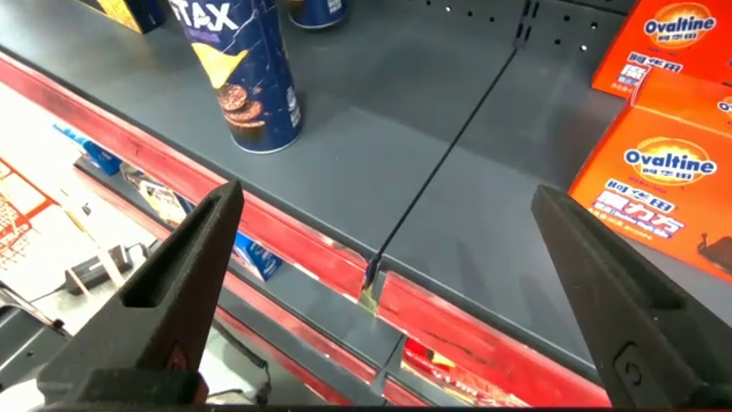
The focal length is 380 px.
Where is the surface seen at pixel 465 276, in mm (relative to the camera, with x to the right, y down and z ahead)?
(69, 48, 262)

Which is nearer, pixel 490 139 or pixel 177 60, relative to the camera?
pixel 490 139

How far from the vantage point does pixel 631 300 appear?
7.8 centimetres

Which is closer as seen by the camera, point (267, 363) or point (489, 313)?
point (489, 313)

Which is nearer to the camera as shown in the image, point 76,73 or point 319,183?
point 319,183

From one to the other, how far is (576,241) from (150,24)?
527 millimetres

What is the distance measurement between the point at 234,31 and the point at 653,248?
12.51 inches

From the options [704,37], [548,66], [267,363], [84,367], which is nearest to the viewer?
[84,367]

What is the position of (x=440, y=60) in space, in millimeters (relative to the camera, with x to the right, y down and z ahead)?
(78, -151, 397)

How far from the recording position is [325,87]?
0.38m

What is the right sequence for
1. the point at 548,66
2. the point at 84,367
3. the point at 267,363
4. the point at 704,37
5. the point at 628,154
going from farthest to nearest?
the point at 267,363
the point at 548,66
the point at 704,37
the point at 628,154
the point at 84,367

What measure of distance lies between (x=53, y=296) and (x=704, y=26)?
1730mm

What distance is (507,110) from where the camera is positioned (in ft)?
1.16

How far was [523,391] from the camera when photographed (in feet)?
0.81

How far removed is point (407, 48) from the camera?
16.18 inches

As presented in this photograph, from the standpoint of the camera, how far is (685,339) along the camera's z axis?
2.75 inches

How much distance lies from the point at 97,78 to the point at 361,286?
0.38 metres

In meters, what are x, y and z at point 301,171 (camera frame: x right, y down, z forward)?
(-0.053, -0.029, 0.321)

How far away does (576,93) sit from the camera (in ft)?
1.18

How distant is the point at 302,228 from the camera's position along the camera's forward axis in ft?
0.95

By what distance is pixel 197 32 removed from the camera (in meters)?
0.24

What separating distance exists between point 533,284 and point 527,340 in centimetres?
3.8

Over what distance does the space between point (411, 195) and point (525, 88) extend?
0.17m
